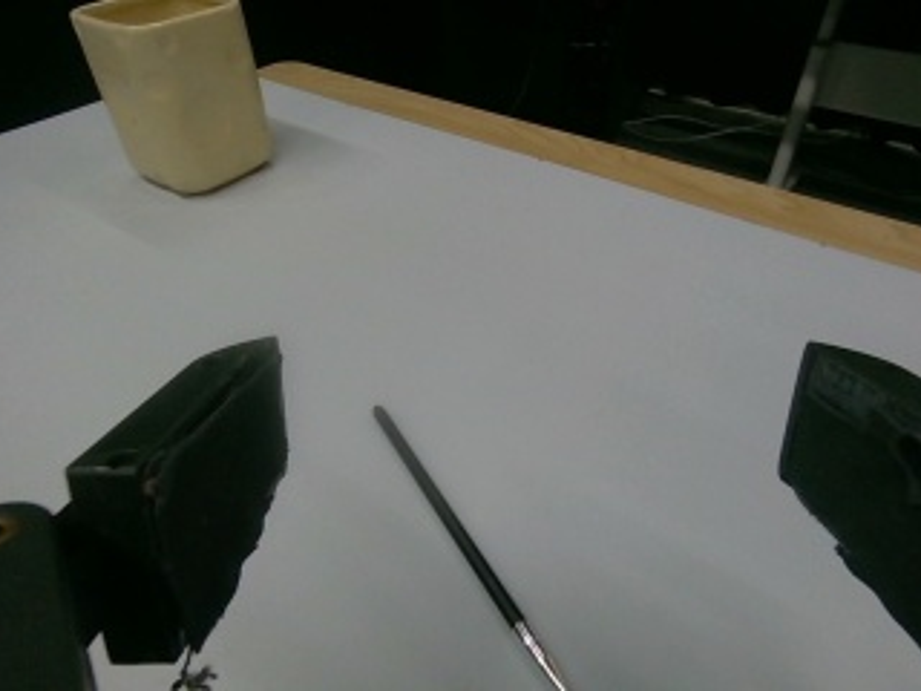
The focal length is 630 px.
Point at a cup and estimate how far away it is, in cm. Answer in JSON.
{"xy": [165, 47], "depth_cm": 36.4}
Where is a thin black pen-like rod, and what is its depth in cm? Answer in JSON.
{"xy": [505, 600], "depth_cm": 21.4}
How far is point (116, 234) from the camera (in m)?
0.396
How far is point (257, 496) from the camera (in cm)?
8.4
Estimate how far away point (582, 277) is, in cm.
35.4
